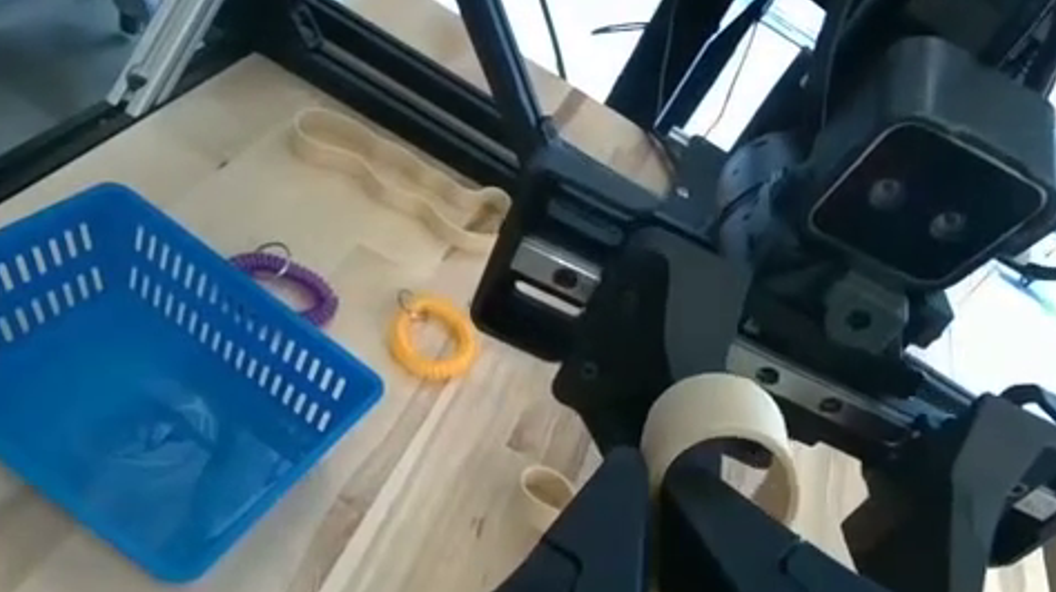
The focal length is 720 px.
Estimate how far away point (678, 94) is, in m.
0.928
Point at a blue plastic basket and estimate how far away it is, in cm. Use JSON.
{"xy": [79, 337], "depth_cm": 32.4}
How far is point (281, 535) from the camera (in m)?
0.315
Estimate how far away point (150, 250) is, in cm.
32.3
